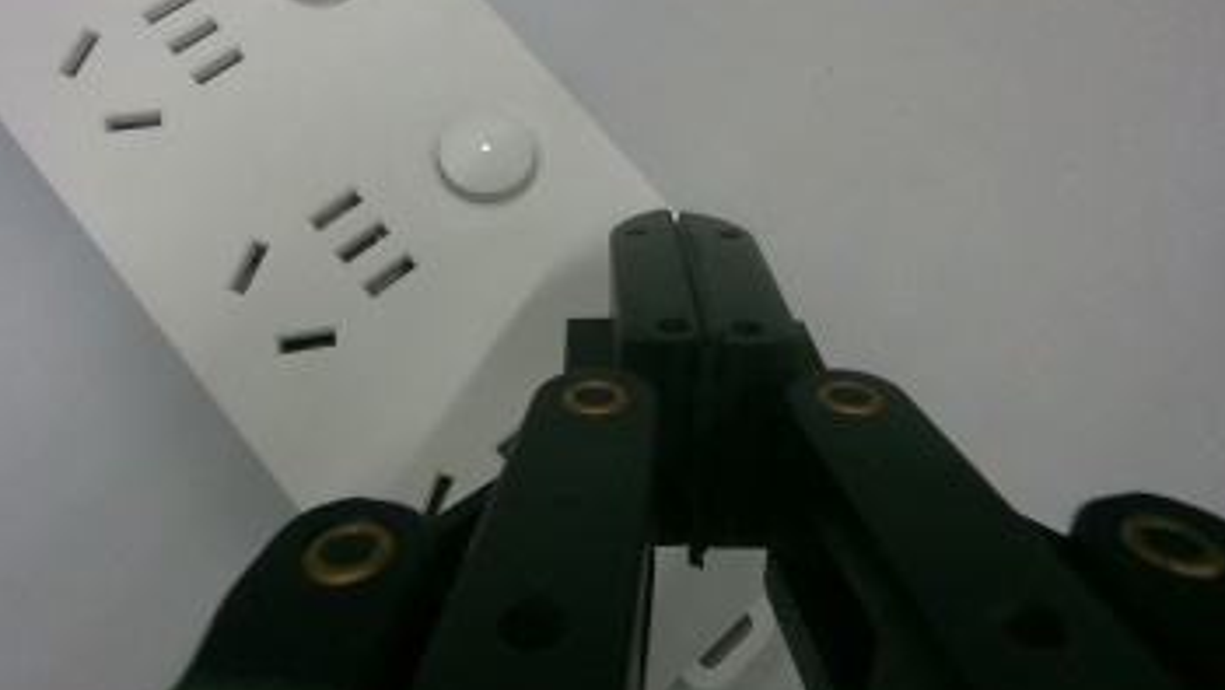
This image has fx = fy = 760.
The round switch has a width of 1.4 centimeters.
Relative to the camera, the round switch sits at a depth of 11.3 centimeters.
